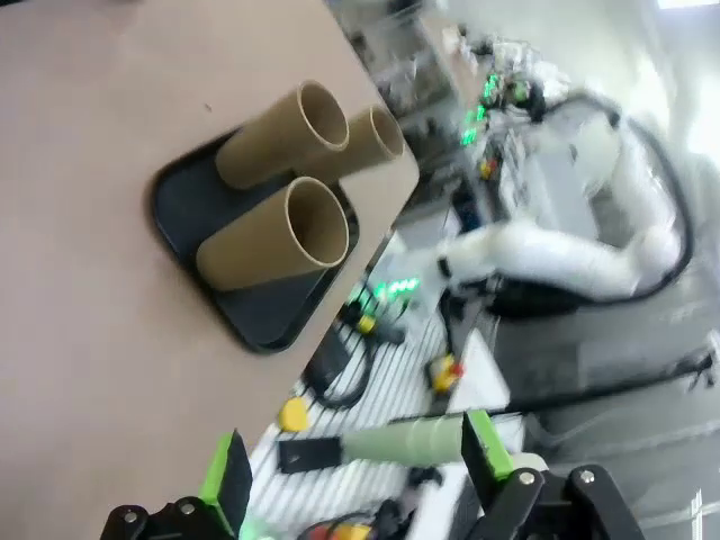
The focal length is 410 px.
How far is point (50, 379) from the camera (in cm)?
26.8
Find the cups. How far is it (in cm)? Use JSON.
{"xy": [276, 235], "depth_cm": 34.5}
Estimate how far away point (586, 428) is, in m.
2.511
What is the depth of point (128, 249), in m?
0.361
